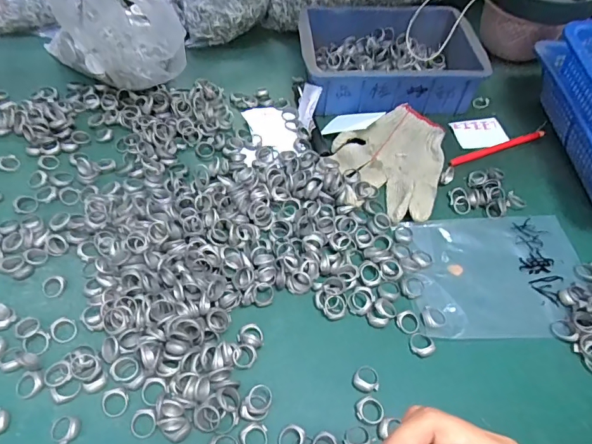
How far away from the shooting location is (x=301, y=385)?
1.238 feet

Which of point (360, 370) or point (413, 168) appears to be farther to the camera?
point (413, 168)

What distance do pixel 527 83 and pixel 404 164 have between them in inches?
11.96

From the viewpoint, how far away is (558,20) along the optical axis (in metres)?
0.669

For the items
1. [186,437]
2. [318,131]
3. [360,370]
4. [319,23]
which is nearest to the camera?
[186,437]

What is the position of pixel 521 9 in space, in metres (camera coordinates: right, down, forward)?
(0.357, -0.336, 0.698)

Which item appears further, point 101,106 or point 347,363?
point 101,106

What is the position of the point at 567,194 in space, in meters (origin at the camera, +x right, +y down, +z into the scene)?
(0.342, -0.035, 0.544)

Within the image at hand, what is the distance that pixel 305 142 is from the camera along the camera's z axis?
0.574m

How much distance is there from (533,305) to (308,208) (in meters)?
0.258

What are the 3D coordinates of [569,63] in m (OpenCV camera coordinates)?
(0.356, -0.206, 0.570)

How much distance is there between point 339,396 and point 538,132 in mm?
476

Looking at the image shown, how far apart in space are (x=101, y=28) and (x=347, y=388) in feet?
1.840

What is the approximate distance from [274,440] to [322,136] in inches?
14.89

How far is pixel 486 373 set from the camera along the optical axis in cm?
39.1

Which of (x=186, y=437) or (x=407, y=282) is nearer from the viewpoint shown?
(x=186, y=437)

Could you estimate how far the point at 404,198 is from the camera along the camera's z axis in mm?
500

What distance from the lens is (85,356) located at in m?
0.375

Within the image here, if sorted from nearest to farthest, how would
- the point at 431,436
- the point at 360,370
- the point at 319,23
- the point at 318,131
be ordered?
the point at 431,436
the point at 360,370
the point at 318,131
the point at 319,23

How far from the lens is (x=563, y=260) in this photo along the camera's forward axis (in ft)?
1.553

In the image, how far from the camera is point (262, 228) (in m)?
0.478

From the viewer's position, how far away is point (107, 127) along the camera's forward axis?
0.577 metres

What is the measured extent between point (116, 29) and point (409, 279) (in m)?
0.509
